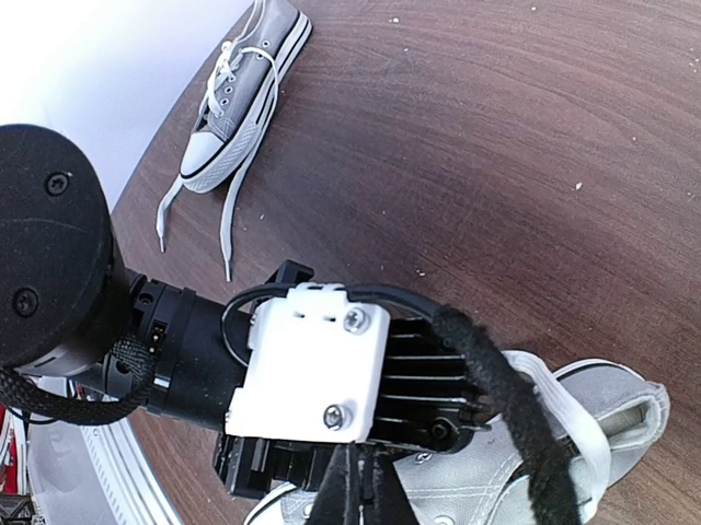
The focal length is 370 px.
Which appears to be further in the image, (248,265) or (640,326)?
(248,265)

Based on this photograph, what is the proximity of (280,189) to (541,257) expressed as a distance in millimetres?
221

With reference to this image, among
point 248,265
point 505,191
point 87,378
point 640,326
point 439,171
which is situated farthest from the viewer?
point 248,265

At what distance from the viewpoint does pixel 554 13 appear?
232mm

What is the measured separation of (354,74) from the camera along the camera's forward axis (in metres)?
0.322

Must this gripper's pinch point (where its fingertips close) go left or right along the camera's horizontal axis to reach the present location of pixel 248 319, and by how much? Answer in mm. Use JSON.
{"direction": "left", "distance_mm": 45}

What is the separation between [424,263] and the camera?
232mm

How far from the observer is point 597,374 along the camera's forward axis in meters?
0.143

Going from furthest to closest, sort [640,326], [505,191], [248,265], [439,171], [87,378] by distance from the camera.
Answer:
[248,265]
[439,171]
[505,191]
[640,326]
[87,378]

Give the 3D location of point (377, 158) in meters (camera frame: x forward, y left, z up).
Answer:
(0.277, -0.016, 0.078)

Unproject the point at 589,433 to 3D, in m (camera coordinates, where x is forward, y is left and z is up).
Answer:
(0.107, -0.085, -0.063)

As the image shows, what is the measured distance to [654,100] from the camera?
17.7 centimetres

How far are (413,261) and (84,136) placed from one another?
0.583m

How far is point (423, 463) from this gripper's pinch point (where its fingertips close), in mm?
67

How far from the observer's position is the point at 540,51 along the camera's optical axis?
0.756 ft

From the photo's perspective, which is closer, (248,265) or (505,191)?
(505,191)

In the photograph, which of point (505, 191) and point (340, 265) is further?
point (340, 265)

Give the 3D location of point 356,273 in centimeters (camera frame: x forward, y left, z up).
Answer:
(25.5, 0.0, -0.9)

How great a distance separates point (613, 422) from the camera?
0.423 feet

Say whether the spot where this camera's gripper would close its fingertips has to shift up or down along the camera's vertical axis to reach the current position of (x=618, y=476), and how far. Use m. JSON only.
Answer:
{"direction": "down", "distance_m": 0.057}

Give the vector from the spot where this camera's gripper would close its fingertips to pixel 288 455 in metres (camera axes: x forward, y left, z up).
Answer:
(0.041, 0.029, -0.024)

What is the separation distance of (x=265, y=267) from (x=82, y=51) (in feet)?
1.664

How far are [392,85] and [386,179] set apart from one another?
3.71 inches

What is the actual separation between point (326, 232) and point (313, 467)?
0.595 feet

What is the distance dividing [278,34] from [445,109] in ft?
0.749

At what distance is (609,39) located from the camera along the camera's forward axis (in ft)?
0.665

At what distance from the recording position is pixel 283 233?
0.992 ft
